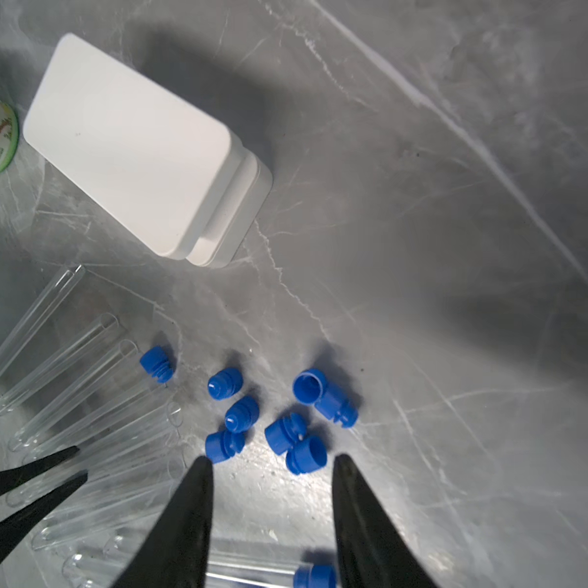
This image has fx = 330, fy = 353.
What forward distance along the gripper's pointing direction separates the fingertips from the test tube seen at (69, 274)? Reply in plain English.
Roughly 17.5 cm.
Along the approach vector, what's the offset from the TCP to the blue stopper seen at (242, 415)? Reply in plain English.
7.2 cm or so.
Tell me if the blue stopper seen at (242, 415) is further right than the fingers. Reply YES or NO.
NO
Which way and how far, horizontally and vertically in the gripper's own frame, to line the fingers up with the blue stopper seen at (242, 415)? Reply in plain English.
It's 1.2 cm to the left and 5.4 cm down in the gripper's frame.
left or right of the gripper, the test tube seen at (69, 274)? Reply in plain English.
left
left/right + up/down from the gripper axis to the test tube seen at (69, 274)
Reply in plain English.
In the tool frame, pointing the fingers straight at the test tube seen at (69, 274) calls for a shift of 15.6 cm to the left and 2.1 cm down.
